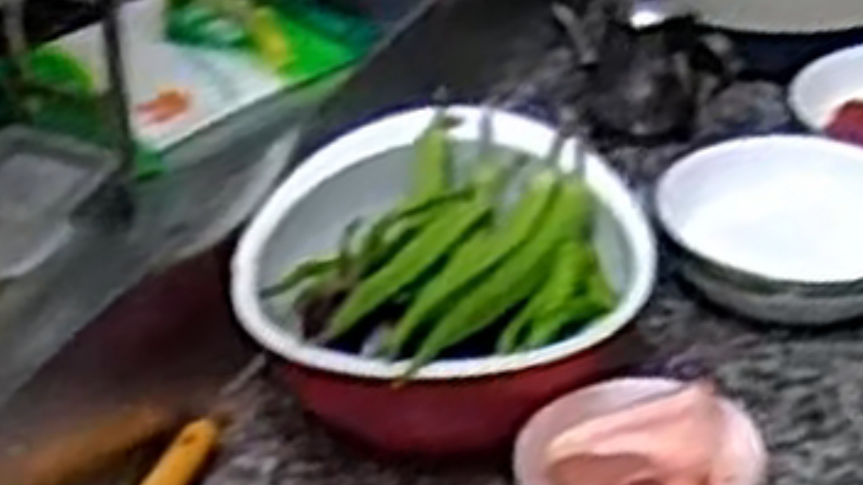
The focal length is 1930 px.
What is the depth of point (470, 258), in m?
1.056
